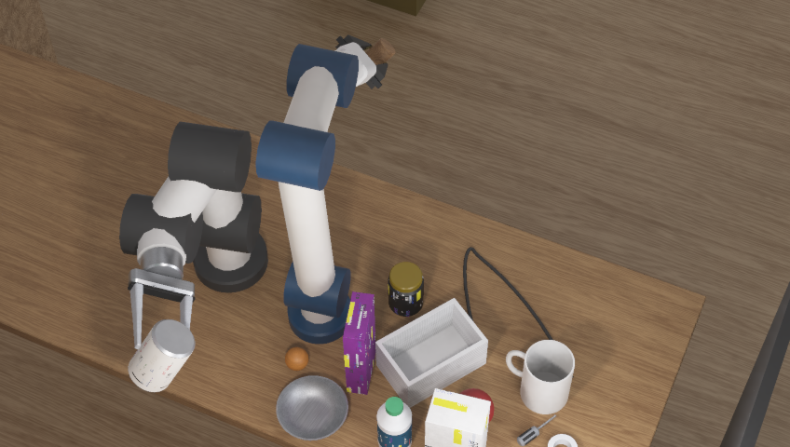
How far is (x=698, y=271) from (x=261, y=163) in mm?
1753

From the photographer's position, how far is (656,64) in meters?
3.90

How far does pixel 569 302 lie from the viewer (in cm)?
255.1

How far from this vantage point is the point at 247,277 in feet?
8.36

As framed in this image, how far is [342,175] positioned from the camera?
2.73 m

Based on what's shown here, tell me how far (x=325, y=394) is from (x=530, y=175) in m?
1.40

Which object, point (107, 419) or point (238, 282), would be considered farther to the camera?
point (107, 419)

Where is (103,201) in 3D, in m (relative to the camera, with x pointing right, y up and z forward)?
(-0.574, 0.043, 2.693)

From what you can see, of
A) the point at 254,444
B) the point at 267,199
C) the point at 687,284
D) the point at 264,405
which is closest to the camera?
the point at 264,405

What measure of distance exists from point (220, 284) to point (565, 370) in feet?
2.15

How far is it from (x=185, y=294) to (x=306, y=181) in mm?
381

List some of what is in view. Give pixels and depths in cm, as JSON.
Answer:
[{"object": "bin", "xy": [431, 352], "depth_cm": 248.8}]

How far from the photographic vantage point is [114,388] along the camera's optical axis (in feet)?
10.87

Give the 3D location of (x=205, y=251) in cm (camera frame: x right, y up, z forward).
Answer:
(-35.8, -5.4, 258.0)

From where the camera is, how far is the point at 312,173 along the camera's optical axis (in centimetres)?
204.0

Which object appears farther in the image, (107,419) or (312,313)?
(107,419)

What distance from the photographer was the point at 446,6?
4.04 metres

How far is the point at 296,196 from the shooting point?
212.1 cm
